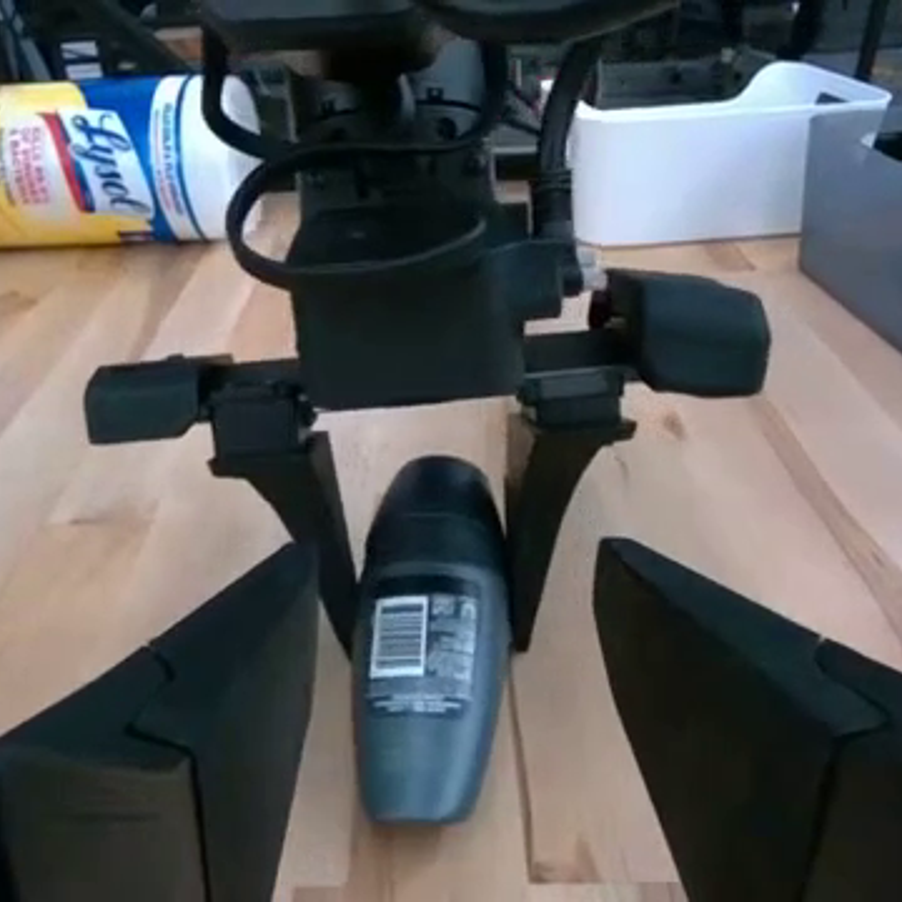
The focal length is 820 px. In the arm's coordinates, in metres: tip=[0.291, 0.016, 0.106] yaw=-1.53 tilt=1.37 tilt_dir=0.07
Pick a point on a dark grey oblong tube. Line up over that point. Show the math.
Dark grey oblong tube: at (424, 637)
Where the gripper would land: below the image
Gap right in the image: about -0.013 m
Gap up in the image: about 0.077 m
Image right, in the arm's axes = (cos(yaw), sin(yaw)) = (cos(-1.53), sin(-1.53)) = (0.041, -0.999)
Image up, in the arm's axes = (-sin(yaw), cos(yaw)) = (0.999, 0.041)
Move = gap right * image right + gap up * image up = -0.013 * (0.041, -0.999) + 0.077 * (0.999, 0.041) = (0.076, 0.016) m
New position = tip + move = (0.291, 0.016) + (0.076, 0.016) = (0.367, 0.032) m
Distance to move = sqrt(0.076^2 + 0.016^2) = 0.078 m
Lined up before moving (within 0.02 m)? 0.078 >= 0.02, so no
